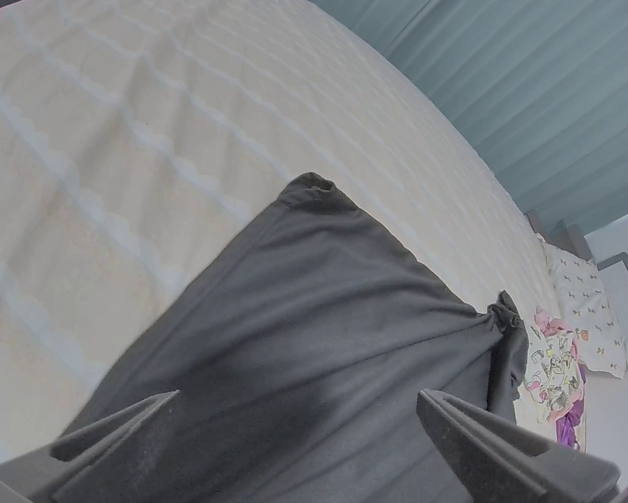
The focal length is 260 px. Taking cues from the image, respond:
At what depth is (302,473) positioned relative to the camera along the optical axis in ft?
0.433

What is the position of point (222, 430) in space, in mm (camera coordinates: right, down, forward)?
(-52, 103, 122)

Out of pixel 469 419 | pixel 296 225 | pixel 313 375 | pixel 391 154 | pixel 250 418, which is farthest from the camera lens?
pixel 391 154

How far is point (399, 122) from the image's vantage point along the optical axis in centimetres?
53.7

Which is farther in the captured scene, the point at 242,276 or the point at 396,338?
the point at 396,338

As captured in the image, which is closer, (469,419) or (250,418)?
(469,419)

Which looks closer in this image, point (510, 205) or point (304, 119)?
point (304, 119)

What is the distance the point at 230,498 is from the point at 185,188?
21.4 cm

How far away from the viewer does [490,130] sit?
119.2cm

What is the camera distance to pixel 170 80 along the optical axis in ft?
0.734

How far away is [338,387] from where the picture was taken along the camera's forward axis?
0.575 feet

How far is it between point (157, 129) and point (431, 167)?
50.3cm

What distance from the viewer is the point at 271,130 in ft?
0.891

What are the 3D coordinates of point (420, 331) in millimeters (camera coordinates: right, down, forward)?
(112, 82, 251)

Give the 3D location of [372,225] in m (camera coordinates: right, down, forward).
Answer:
(0.063, -0.028, 0.274)

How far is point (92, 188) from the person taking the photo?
142 mm

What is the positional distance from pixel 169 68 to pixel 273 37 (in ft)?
0.999

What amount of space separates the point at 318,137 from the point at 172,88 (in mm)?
181

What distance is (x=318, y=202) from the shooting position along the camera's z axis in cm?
24.4

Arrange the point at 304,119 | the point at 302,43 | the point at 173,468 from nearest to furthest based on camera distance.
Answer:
1. the point at 173,468
2. the point at 304,119
3. the point at 302,43

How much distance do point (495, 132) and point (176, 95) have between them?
62.04 inches

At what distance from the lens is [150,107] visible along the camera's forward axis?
0.643ft

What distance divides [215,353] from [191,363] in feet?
0.053
